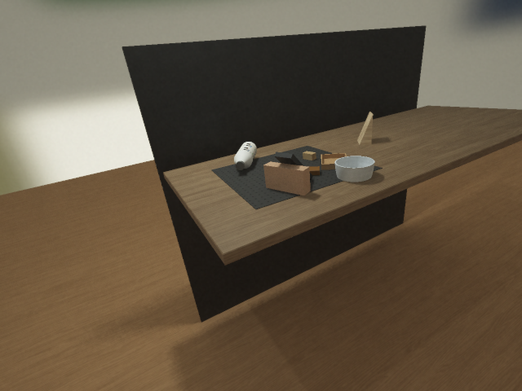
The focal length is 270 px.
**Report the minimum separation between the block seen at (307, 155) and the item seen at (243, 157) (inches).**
7.1 inches

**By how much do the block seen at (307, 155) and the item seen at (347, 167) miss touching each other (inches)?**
6.0 inches

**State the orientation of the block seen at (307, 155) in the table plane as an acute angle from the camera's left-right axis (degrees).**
49 deg

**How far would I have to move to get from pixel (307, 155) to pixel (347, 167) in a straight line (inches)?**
10.0 inches

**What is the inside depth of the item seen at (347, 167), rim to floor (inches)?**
1.6 inches

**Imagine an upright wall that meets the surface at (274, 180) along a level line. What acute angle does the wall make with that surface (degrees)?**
0 deg

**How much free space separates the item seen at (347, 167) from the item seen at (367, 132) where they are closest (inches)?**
11.6 inches

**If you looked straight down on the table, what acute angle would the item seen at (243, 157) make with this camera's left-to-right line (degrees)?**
84 deg

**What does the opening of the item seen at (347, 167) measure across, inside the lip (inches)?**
4.1 inches

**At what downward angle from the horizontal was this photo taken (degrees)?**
24 deg

